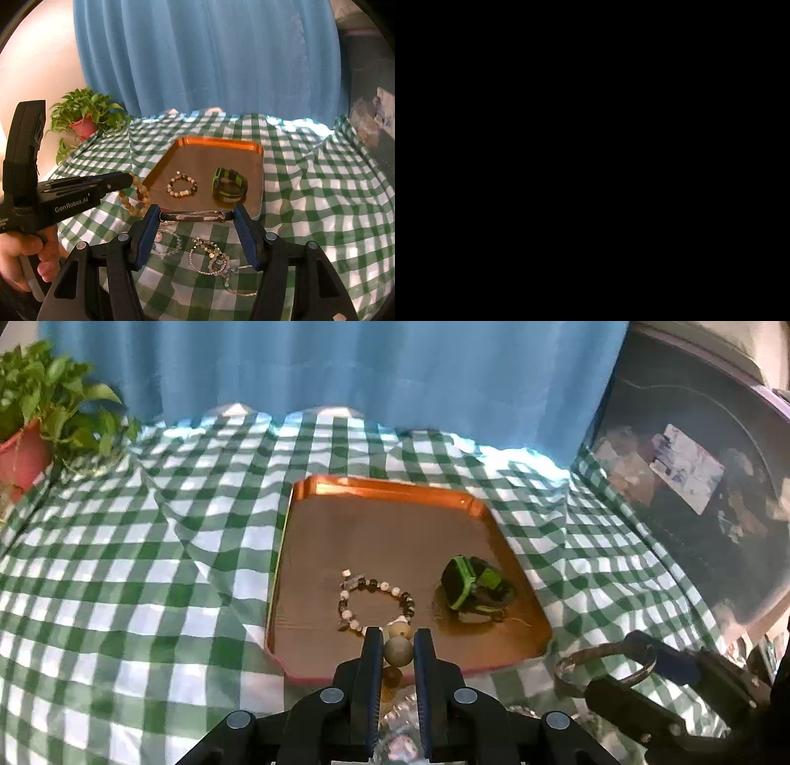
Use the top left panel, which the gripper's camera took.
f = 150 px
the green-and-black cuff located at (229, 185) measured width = 3 inches
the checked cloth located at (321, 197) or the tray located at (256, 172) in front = the checked cloth
